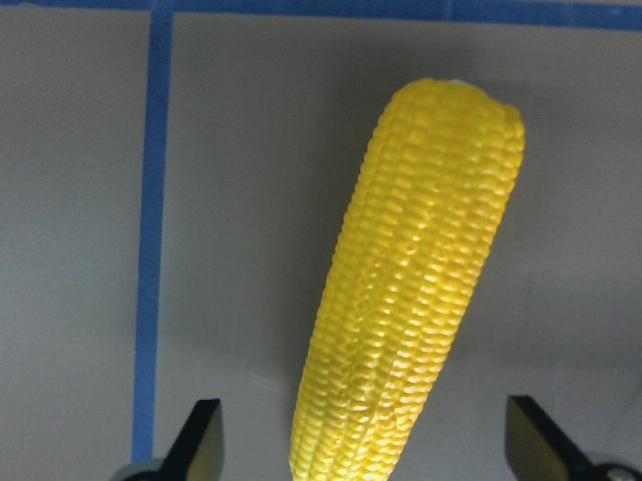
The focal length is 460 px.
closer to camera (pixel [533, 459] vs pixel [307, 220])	pixel [533, 459]
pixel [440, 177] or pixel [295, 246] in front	pixel [440, 177]
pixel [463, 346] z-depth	19.1 cm
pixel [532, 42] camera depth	18.2 cm
